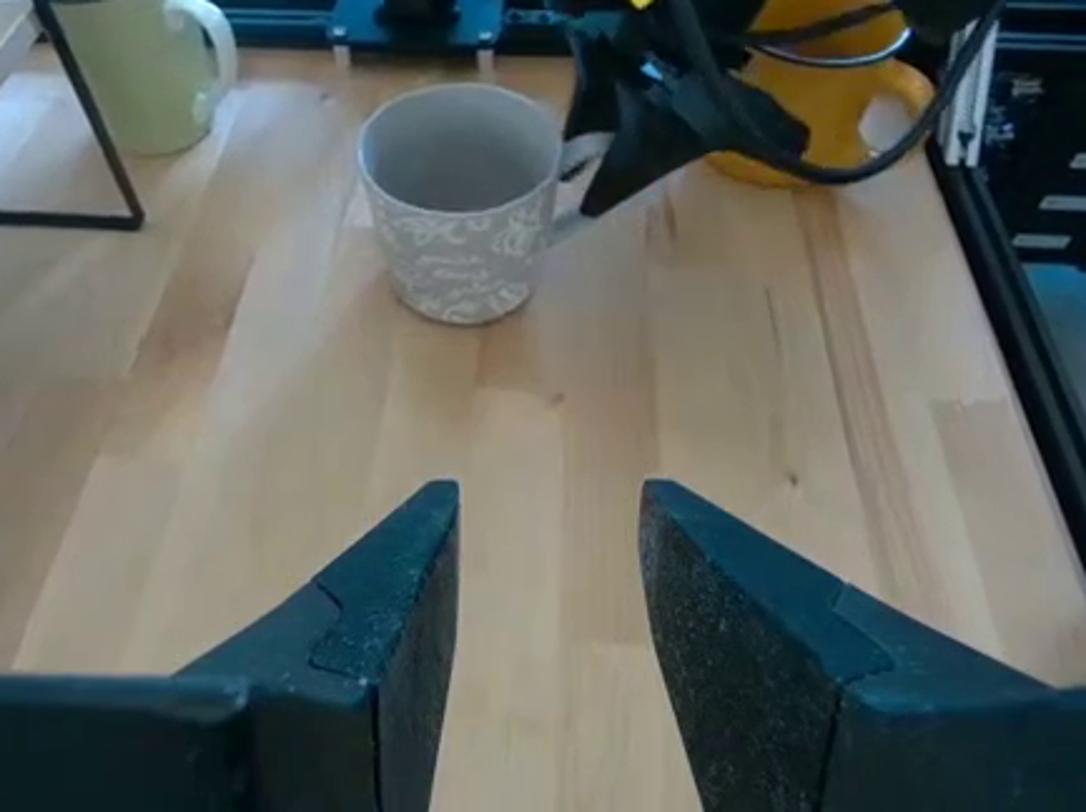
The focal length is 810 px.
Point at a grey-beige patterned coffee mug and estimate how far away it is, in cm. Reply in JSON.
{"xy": [467, 156], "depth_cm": 46.5}
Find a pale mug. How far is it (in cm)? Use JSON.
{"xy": [144, 26], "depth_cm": 47.6}
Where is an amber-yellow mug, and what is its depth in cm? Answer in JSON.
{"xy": [828, 73], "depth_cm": 45.5}
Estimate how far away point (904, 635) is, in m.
0.065
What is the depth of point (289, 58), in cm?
62.4
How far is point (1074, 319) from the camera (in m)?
1.534
